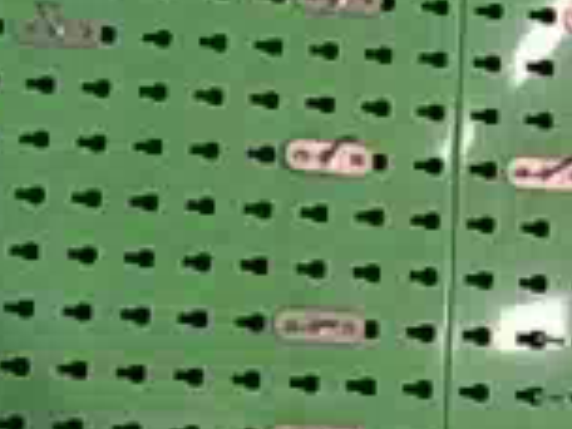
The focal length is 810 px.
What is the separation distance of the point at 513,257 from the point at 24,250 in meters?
0.439

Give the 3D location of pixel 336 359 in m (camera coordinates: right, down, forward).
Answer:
(0.045, 0.127, 0.701)

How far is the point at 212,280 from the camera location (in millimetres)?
712

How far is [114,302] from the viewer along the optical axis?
2.320 ft

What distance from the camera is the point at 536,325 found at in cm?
70.7

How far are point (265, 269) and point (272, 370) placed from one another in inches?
3.73

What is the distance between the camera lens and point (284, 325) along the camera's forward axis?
705mm

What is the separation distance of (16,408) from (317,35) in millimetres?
422

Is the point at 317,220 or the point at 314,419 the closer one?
the point at 314,419

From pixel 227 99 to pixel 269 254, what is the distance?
143 millimetres

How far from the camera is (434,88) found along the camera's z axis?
0.745 meters

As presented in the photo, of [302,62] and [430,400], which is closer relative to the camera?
[430,400]

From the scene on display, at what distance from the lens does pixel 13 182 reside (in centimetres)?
72.5

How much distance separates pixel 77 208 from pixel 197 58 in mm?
172

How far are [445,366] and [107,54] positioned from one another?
1.342 ft

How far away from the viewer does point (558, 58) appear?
751 millimetres

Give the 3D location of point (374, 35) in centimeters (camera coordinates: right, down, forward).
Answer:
(8.1, -16.0, 75.4)

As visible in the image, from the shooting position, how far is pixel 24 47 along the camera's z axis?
2.452ft

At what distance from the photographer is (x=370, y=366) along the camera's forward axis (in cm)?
70.0

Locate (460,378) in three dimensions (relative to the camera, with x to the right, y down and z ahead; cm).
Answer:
(15.4, 14.4, 69.9)

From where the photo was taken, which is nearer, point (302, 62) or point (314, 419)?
point (314, 419)
